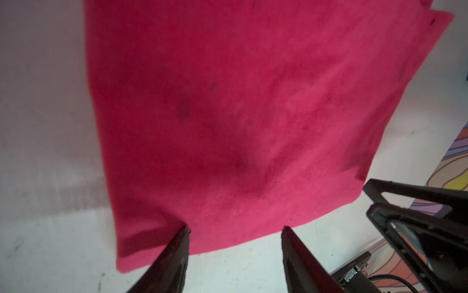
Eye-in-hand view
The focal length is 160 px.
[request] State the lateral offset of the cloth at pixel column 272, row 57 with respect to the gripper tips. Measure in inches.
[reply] Right: 0.7 in
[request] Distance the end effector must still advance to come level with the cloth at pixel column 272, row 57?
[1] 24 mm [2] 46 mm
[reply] 1
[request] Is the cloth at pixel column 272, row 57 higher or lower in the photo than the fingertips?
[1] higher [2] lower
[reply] 1
